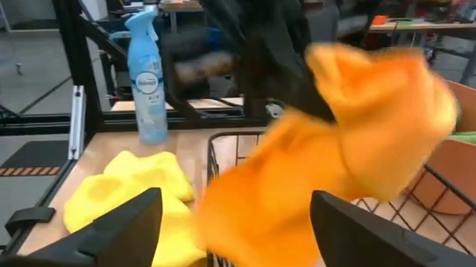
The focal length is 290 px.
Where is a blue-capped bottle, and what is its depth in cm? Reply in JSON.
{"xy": [145, 59], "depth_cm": 48.3}
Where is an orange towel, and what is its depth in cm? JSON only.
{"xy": [357, 158], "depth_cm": 15.3}
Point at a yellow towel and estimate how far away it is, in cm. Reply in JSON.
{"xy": [133, 174], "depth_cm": 37.7}
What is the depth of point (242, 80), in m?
0.208
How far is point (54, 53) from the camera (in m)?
4.397
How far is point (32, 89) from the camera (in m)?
3.174
